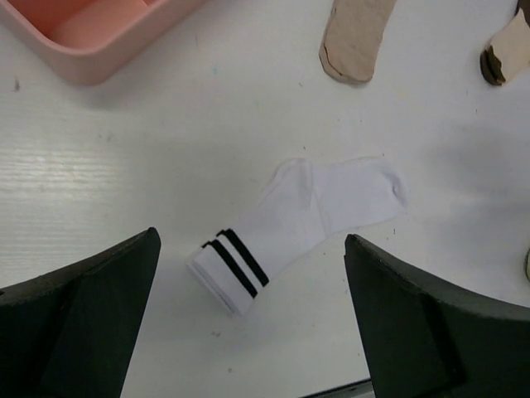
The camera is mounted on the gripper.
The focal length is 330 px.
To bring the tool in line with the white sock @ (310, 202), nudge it right.
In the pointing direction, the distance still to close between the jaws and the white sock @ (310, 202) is 15.8 cm.
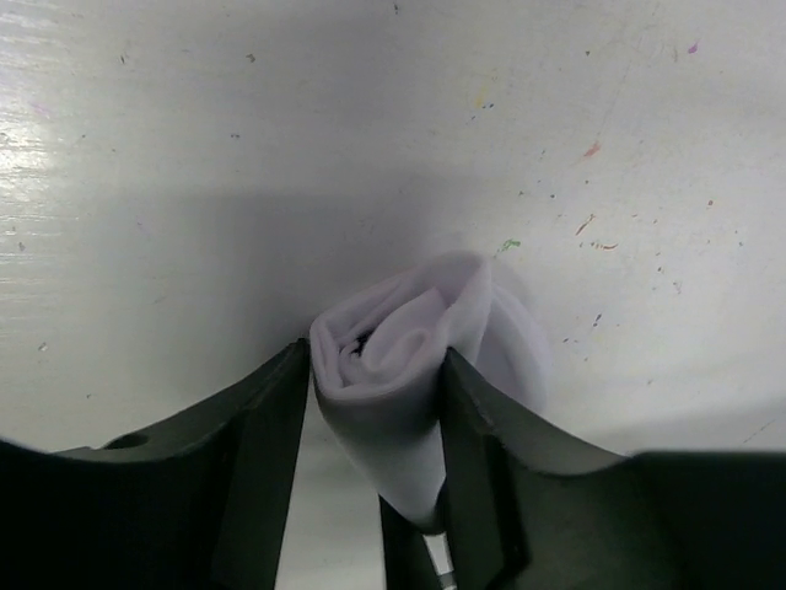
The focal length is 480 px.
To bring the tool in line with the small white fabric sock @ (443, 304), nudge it right.
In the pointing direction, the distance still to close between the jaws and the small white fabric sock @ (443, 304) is 0.9 cm.
